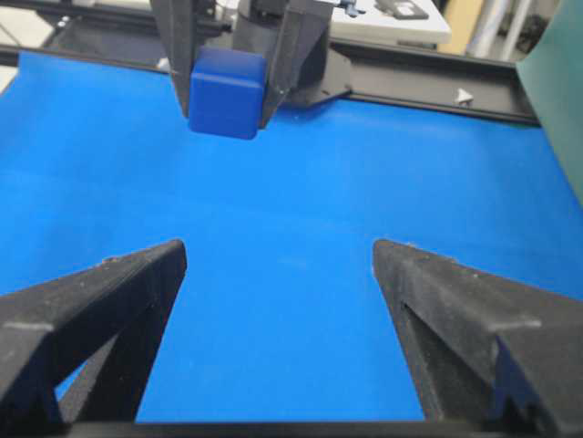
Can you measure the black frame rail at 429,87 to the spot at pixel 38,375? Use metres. The black frame rail at 429,87 and the spot at pixel 38,375 are 0.824 m apart.
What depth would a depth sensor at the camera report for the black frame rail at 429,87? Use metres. In this image, the depth of the black frame rail at 429,87 is roughly 0.844 m.
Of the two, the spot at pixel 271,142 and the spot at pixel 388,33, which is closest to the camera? Of the spot at pixel 271,142 and the spot at pixel 388,33, the lower depth value goes to the spot at pixel 271,142.
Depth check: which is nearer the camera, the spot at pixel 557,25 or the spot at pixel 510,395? Between the spot at pixel 557,25 and the spot at pixel 510,395, the lens is nearest to the spot at pixel 510,395.
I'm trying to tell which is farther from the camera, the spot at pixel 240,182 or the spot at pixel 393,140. Of the spot at pixel 240,182 and the spot at pixel 393,140, the one sitting further away is the spot at pixel 393,140.
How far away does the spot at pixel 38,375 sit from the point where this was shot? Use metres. In this image, the depth of the spot at pixel 38,375 is roughly 0.087 m.
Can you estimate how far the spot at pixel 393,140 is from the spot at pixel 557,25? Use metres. From the spot at pixel 557,25 to the spot at pixel 393,140 it is 0.330 m.
